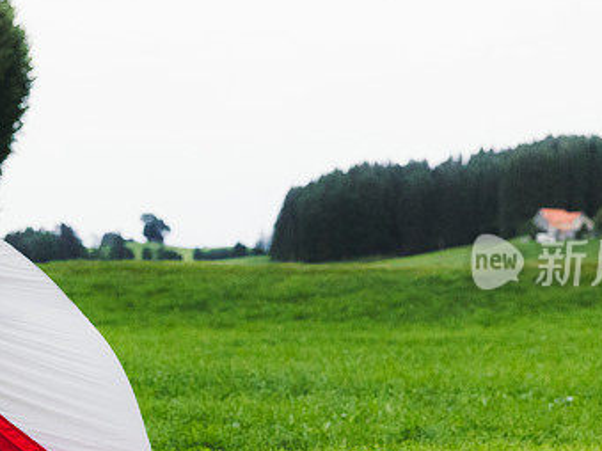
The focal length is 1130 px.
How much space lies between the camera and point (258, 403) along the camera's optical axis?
10.2m

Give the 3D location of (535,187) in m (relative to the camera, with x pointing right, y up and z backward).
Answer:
(5.28, 0.85, -26.81)

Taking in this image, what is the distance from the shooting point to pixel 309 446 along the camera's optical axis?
8648 millimetres

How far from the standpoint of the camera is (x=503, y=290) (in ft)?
73.0

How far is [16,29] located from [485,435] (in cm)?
1661

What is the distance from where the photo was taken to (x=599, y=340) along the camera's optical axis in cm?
1641

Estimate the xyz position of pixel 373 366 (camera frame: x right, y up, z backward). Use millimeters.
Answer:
(828, -1637, -13282)

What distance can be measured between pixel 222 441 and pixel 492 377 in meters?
4.59

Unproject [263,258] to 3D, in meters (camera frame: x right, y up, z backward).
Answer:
(-0.89, -0.78, -26.86)

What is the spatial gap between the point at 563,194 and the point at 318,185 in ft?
18.6

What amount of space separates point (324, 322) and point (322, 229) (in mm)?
7943

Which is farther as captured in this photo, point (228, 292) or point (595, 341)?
point (228, 292)

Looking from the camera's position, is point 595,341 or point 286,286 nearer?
point 595,341

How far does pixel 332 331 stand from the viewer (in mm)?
18281

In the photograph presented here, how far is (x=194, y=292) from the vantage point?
22057 mm

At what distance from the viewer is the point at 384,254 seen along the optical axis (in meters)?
27.2

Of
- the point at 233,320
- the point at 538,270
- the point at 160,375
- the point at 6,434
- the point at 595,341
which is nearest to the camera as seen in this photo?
the point at 6,434

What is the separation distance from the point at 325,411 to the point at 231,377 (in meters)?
2.10

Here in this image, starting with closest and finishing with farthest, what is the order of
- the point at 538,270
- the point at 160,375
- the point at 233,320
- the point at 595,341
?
the point at 160,375 → the point at 595,341 → the point at 233,320 → the point at 538,270

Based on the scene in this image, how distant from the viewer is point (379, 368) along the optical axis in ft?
42.9

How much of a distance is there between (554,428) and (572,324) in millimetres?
9114

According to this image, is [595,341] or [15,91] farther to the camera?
[15,91]

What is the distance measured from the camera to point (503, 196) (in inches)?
1068
